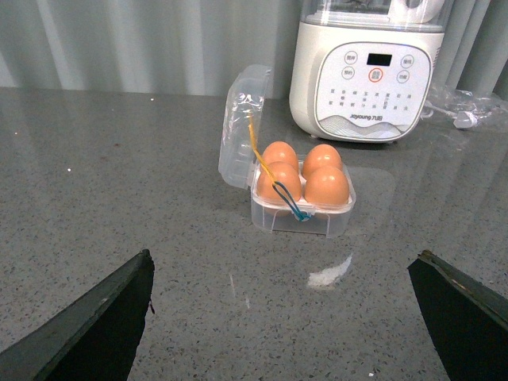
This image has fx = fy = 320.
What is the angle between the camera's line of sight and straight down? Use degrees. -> 59 degrees.
